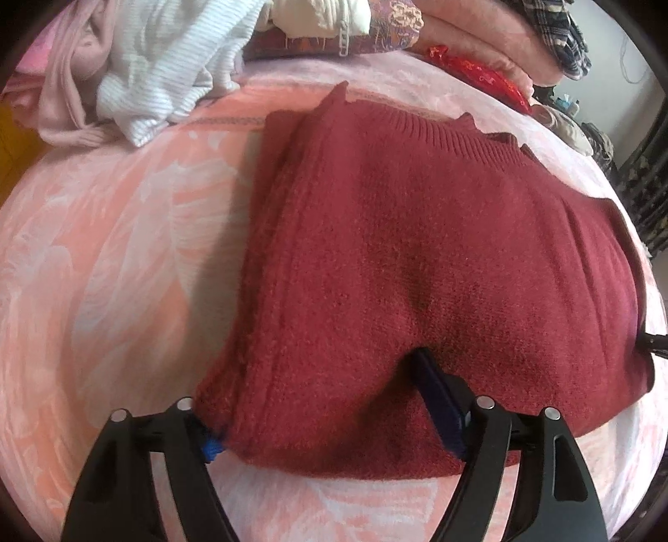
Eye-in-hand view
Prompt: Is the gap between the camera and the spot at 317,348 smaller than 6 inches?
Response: yes

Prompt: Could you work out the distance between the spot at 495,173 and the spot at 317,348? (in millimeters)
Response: 186 millimeters

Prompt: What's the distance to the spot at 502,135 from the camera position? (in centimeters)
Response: 20.9 centimeters

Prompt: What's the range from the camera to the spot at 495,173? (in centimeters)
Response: 16.0 centimeters

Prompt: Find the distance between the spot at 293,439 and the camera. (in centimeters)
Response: 8.5 centimeters

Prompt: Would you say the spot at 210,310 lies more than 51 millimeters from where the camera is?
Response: yes

